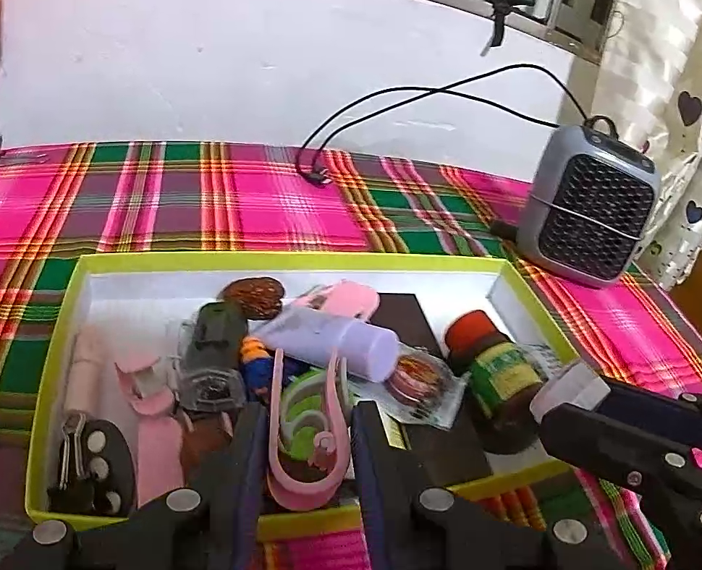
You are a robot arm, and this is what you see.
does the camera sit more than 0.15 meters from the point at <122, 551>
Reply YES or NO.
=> NO
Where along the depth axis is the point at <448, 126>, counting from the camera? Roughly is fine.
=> about 0.64 meters
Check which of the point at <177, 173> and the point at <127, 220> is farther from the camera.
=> the point at <177, 173>
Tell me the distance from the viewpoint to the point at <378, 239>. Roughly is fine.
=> about 0.36 meters
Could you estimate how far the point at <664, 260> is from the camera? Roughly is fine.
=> about 0.85 meters
